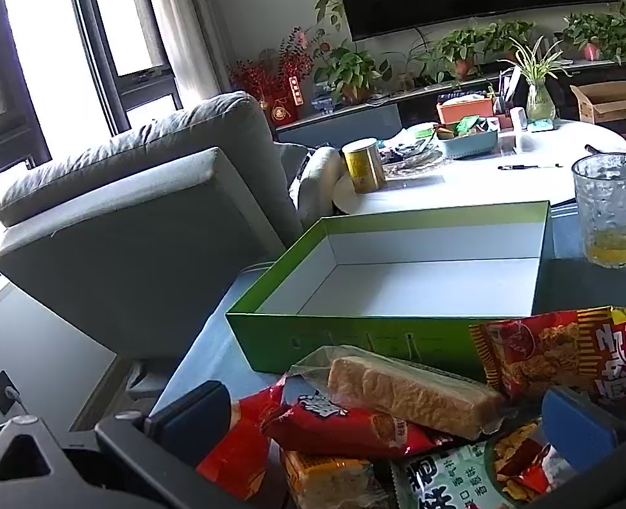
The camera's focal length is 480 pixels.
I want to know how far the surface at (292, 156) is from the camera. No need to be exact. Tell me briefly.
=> In camera coordinates, the surface at (292, 156) has a depth of 103 cm.
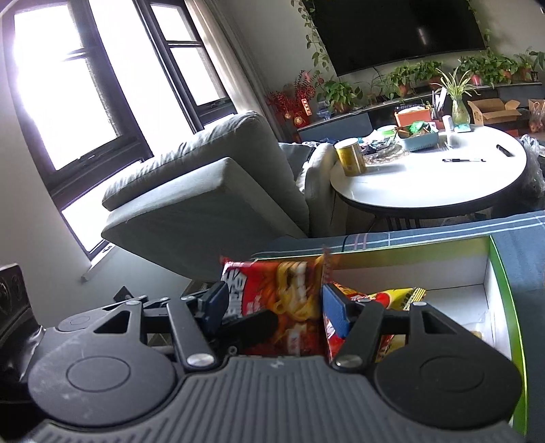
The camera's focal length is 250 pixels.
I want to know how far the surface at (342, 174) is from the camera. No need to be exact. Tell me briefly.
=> In camera coordinates, the surface at (342, 174) has a depth of 87 cm.
